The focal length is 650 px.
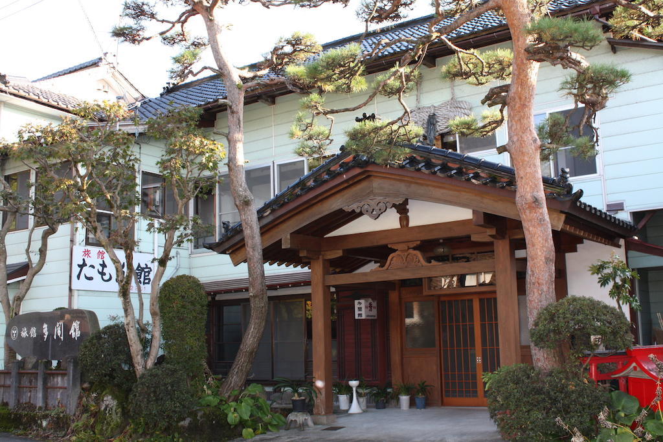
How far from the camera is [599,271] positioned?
923 centimetres

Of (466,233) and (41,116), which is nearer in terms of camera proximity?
(466,233)

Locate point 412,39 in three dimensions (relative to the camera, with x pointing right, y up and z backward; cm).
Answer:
(107, 240, -862)

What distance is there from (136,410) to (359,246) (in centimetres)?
403

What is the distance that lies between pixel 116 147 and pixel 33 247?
6.01 meters

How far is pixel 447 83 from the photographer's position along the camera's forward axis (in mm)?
13141

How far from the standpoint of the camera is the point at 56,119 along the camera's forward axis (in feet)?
49.3

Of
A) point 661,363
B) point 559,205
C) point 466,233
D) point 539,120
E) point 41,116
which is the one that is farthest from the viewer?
point 41,116

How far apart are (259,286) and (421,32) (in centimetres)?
846

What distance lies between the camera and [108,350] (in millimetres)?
9859

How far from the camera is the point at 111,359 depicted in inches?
386

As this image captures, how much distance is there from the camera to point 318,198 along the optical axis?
31.9ft

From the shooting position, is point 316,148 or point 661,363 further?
point 316,148

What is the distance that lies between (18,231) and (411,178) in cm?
1086

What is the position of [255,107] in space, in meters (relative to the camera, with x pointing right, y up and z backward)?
(-1.85, 2.77, -15.86)

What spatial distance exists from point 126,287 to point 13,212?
4.23 m

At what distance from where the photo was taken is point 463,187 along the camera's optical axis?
27.7 ft

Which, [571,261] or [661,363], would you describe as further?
[571,261]

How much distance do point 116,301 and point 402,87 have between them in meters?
8.71

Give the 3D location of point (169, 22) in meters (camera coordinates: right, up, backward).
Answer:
(-2.79, 3.41, -11.21)

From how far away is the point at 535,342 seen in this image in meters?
7.02

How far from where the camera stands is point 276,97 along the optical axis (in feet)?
50.5

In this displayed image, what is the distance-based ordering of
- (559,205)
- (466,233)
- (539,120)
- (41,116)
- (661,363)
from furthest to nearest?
(41,116), (539,120), (466,233), (559,205), (661,363)
